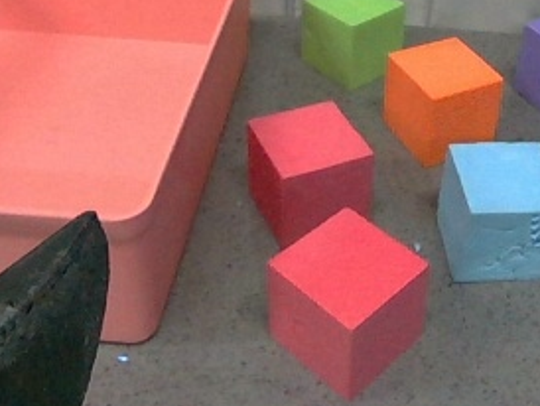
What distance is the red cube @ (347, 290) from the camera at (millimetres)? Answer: about 378 mm
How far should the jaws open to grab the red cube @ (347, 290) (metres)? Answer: about 0.081 m
